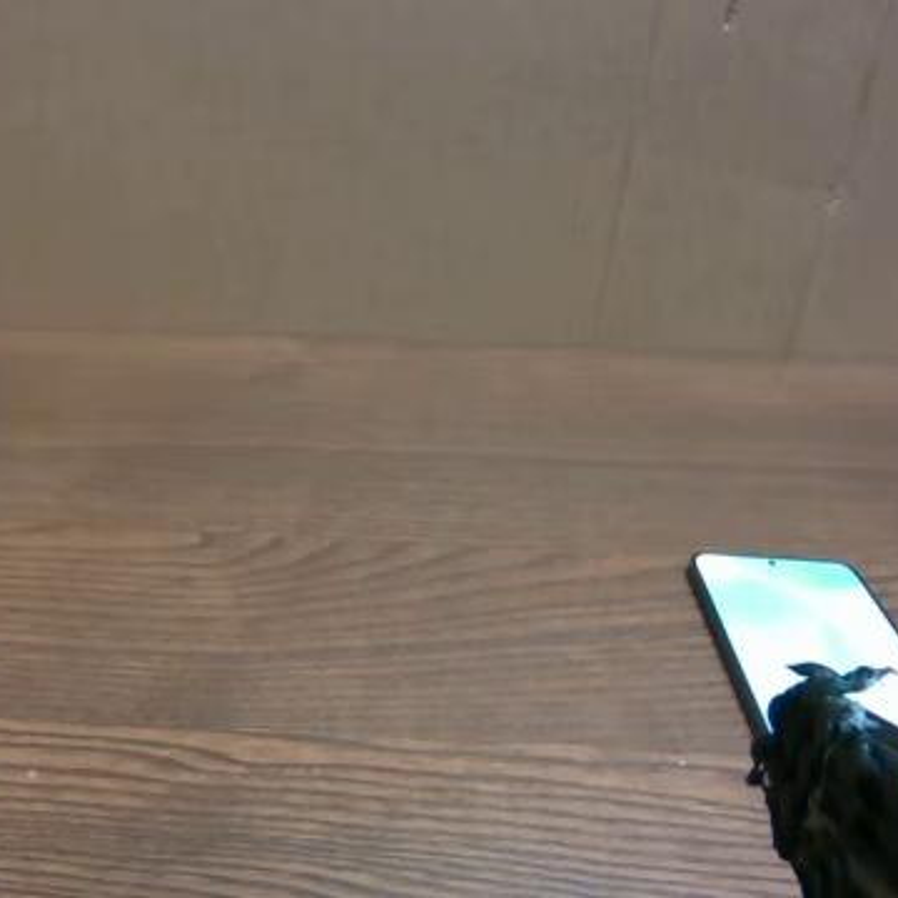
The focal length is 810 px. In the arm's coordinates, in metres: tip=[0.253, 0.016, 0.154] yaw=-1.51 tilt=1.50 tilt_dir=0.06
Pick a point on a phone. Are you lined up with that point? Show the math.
Phone: at (791, 609)
Going straight down, the gripper lands: below the image
Gap right in the image ≈ 0.207 m
Gap up in the image ≈ 0.205 m
Image right, in the arm's axes = (cos(yaw), sin(yaw)) = (cos(-1.51), sin(-1.51)) = (0.061, -0.998)
Image up, in the arm's axes = (-sin(yaw), cos(yaw)) = (0.998, 0.061)
Move = gap right * image right + gap up * image up = 0.207 * (0.061, -0.998) + 0.205 * (0.998, 0.061) = (0.217, -0.194) m
Goal = tip + move = (0.253, 0.016) + (0.217, -0.194) = (0.470, -0.178) m
Distance to move = sqrt(0.217^2 + (-0.194)^2) = 0.291 m
Lined up (within 0.02 m)? 0.291 >= 0.02, so no
